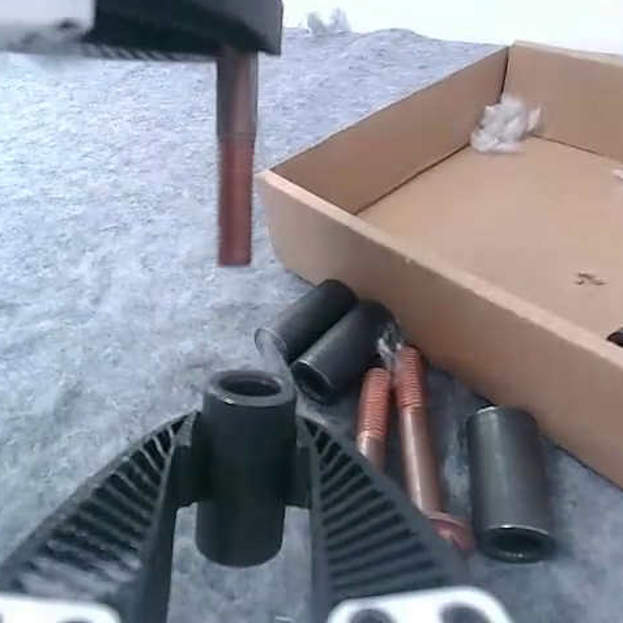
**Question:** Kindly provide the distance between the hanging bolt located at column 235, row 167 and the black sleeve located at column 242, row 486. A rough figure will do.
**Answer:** 7 cm or so.

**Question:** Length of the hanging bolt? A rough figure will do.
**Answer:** Somewhere around 5 cm.

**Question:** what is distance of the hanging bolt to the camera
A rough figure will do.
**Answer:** Roughly 13 cm from the viewpoint.

